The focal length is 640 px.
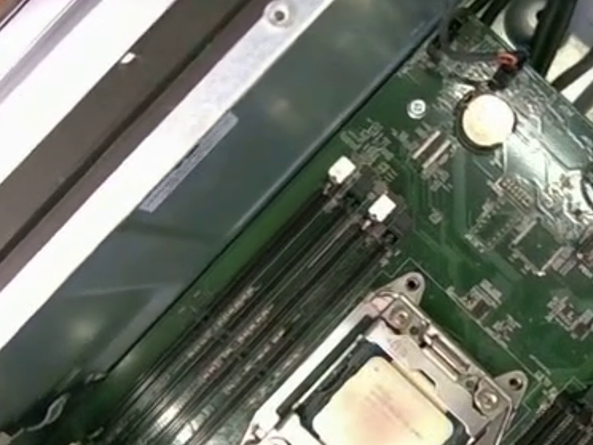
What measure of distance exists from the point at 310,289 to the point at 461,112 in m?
0.091

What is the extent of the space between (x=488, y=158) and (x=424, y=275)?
0.053 meters

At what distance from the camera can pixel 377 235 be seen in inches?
9.65

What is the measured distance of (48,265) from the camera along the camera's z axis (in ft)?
0.342

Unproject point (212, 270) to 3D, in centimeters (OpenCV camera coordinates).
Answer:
(-3.3, 1.9, 25.2)

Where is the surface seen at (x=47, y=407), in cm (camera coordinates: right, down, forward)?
(-8.9, 6.6, 23.0)

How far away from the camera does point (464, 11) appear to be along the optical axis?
0.250 meters

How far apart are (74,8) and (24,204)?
0.700 ft

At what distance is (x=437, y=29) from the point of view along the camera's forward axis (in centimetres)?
25.2

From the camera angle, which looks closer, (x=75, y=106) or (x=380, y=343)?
(x=75, y=106)

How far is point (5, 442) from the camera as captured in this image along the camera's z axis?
0.215 m

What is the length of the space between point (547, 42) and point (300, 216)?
0.125 metres

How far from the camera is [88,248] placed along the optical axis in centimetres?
10.4

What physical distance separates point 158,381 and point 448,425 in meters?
0.114

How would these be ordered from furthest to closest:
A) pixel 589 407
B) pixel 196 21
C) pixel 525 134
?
pixel 525 134, pixel 589 407, pixel 196 21

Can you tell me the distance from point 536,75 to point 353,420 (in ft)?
0.502

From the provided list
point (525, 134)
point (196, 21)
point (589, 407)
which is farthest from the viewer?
point (525, 134)

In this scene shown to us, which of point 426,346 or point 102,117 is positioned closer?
point 102,117

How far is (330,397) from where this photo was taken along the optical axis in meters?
0.240

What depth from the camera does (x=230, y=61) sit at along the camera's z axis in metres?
0.104

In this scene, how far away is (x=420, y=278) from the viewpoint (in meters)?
0.245

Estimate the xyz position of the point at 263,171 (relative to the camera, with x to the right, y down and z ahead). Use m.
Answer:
(-0.010, -0.016, 0.207)

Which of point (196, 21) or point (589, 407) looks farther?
point (589, 407)
